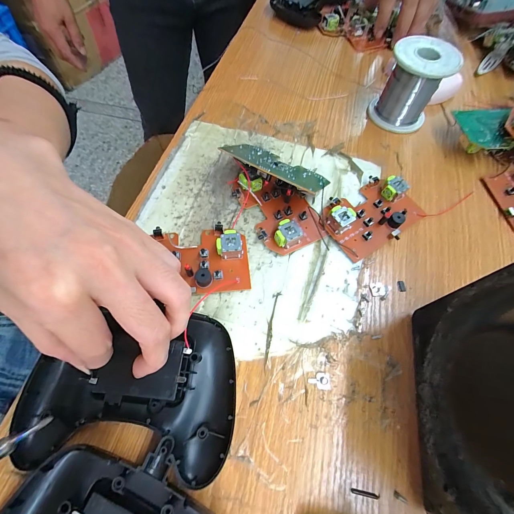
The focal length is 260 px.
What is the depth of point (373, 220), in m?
0.218
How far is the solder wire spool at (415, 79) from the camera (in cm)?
27.4
